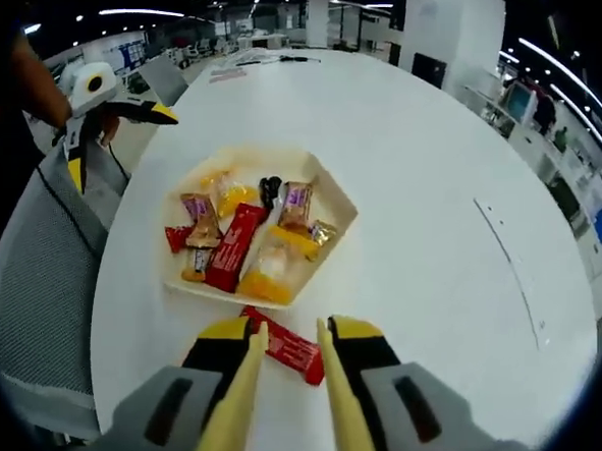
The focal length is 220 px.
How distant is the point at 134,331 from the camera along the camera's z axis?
0.491 ft

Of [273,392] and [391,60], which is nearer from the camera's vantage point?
[273,392]

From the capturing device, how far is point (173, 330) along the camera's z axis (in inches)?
6.23

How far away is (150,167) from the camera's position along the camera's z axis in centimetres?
30.5

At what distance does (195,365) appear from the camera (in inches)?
2.31

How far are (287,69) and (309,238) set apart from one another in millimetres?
806

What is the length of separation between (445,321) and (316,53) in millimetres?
1512

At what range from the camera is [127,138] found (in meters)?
2.128

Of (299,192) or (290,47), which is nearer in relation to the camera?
(299,192)

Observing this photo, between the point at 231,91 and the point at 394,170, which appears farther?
the point at 231,91

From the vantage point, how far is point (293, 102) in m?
0.453

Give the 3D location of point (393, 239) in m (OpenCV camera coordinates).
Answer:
(0.105, 0.016, 0.227)

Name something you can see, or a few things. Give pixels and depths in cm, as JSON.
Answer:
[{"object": "red wrapped bar", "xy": [289, 347], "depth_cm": 14.7}]

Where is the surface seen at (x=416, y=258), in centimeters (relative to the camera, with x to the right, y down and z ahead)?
(12.9, 3.6, 21.3)

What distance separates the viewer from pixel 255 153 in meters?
0.271

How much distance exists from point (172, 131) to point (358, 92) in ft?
1.695

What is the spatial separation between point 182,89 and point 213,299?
1623mm

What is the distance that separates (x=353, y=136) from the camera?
0.357 meters
